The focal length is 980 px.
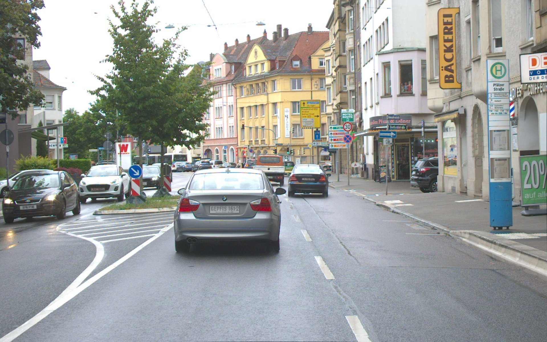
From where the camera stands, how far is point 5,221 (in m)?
30.3

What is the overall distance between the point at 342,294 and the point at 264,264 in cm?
344

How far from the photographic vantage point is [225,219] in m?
15.0

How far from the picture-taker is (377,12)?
69.3m

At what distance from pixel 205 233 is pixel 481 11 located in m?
19.3

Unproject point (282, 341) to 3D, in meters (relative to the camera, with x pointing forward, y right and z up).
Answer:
(8.45, 0.09, -1.50)

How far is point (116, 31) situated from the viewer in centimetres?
3118

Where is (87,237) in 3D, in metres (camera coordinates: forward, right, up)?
(21.04, -3.97, -1.49)

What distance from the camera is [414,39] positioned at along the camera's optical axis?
5592 cm

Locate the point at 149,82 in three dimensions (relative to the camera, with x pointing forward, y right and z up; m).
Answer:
(30.29, -3.80, 2.63)

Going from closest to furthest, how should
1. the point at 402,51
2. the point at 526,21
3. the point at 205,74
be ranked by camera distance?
the point at 526,21 < the point at 205,74 < the point at 402,51

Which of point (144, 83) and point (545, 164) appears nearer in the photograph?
point (545, 164)

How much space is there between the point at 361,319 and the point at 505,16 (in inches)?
876

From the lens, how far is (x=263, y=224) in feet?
49.3

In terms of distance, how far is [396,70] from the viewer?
57.8m

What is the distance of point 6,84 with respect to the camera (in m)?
36.7

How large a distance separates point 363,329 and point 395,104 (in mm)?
48286

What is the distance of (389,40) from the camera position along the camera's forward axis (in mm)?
62805

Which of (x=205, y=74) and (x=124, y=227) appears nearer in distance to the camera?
(x=124, y=227)

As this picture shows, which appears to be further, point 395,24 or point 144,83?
point 395,24

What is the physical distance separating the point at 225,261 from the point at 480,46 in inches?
749

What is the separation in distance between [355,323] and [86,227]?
15961 millimetres

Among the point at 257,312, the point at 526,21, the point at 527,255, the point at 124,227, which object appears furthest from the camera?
the point at 526,21
